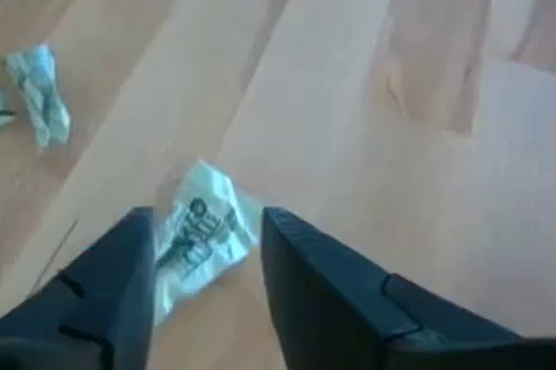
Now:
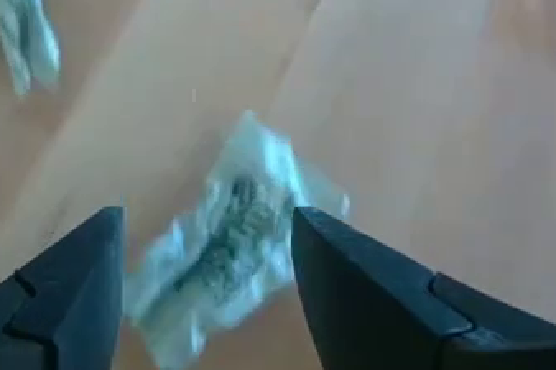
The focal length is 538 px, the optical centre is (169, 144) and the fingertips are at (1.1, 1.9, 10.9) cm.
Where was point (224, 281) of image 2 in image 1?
[186, 264]
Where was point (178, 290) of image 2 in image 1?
[157, 271]
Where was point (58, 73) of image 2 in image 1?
[68, 134]
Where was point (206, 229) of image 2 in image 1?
[173, 232]
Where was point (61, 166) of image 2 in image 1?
[71, 197]
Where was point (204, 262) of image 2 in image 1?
[172, 253]
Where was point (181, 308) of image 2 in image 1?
[158, 282]
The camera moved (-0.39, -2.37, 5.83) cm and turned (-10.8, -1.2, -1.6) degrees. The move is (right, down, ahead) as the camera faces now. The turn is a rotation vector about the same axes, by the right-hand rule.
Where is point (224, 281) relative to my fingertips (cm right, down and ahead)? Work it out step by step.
Same point in image 1: (186, 264)
Lens distortion: small
Without the rotation = (186, 264) rotated by (10.8, 1.2, 1.6) degrees = (195, 161)
Disparity in y = 161 - 281 = -120 px
Pixels from centre = 161 - 144 = 17 px
Depth = (focal length × move down - pixels from centre × move ahead) / disparity = (538 × (-2.37) - 17 × 5.83) / (-120) = (-1275.06 - 99.11) / (-120) = -1374.17 / (-120) = 11.5 cm
Right of the camera = (x - centre x) × depth / focal length = (224 - 169) × 11.5 / 538 = 1.2 cm
Down from the camera = (y - centre y) × depth / focal length = (281 - 144) × 11.5 / 538 = 2.9 cm
From the fingertips = (right, down, depth) - fingertips = (1.2, 2.9, 11.5) - (1.1, 1.9, 10.9) = (0.1, 1.0, 0.6) cm
Between the fingers? maybe
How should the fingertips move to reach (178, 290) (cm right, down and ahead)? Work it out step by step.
Same point in image 1: (157, 271)
Lens distortion: small
Without the rotation = (157, 271) rotated by (10.8, 1.2, 1.6) degrees = (166, 167)
Disparity in y = 167 - 290 = -123 px
Pixels from centre = 167 - 144 = 23 px
Depth = (focal length × move down - pixels from centre × move ahead) / disparity = (538 × (-2.37) - 23 × 5.83) / (-123) = (-1275.06 - 134.09) / (-123) = -1409.15 / (-123) = 11.5 cm
Right of the camera = (x - centre x) × depth / focal length = (178 - 169) × 11.5 / 538 = 0.2 cm
Down from the camera = (y - centre y) × depth / focal length = (290 - 144) × 11.5 / 538 = 3.1 cm
From the fingertips = (right, down, depth) - fingertips = (0.2, 3.1, 11.5) - (1.1, 1.9, 10.9) = (-0.9, 1.2, 0.6) cm
Between the fingers? maybe
